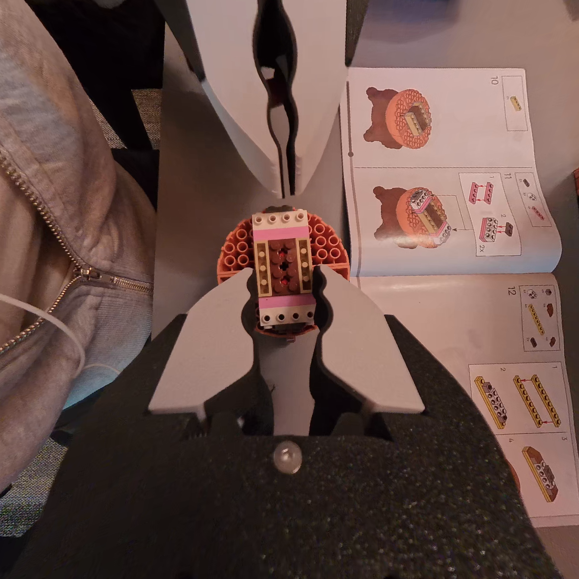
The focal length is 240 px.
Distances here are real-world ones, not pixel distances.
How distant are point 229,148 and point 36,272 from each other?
16.3 cm

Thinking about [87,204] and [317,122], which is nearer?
[317,122]

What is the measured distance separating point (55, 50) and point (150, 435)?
0.198 metres

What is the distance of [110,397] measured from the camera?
6.4cm

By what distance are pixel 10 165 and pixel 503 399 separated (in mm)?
338

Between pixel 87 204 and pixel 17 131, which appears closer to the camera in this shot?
pixel 17 131

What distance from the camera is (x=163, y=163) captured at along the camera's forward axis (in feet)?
0.684

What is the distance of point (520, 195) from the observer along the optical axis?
214mm

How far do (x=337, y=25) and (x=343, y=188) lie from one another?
11.9 centimetres

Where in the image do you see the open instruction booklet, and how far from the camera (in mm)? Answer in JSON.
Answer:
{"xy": [438, 200], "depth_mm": 210}

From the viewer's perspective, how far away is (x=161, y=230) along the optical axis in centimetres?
20.2

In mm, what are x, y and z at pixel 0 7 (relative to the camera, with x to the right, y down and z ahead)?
(-120, -117, 101)

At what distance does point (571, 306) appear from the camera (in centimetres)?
20.7

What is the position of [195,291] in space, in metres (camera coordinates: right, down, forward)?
(-0.076, 0.001, 0.198)

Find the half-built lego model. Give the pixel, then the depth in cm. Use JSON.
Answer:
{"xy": [283, 266], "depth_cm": 14.2}

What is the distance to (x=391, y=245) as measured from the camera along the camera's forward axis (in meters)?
0.199

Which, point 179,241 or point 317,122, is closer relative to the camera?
point 317,122

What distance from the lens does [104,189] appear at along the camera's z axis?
0.164m

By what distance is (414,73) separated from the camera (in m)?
0.226
